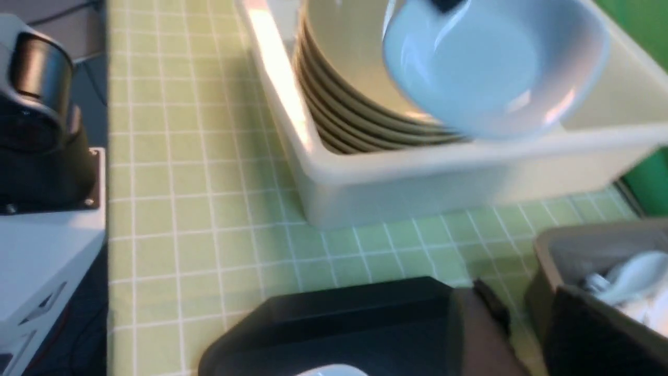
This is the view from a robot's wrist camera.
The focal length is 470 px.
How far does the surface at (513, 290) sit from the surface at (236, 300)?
31.4 cm.
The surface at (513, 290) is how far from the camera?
55.0 cm.
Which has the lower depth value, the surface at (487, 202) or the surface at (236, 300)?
The surface at (236, 300).
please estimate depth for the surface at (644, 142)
53.6 cm.
